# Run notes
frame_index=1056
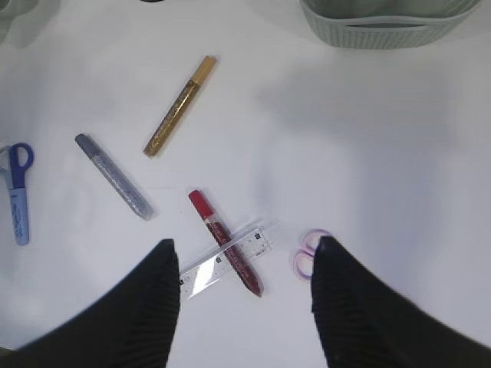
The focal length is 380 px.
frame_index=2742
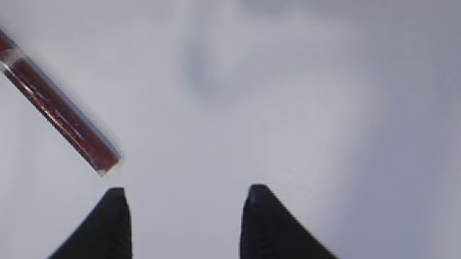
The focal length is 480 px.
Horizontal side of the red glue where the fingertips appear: right
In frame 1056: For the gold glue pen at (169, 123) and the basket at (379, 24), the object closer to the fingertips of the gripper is the basket.
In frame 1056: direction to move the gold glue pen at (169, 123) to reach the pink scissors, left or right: right
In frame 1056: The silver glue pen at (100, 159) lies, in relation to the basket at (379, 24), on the left side of it in the image.
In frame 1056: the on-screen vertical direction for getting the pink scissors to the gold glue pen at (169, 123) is up
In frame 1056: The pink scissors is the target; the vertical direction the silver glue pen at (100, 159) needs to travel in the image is down.
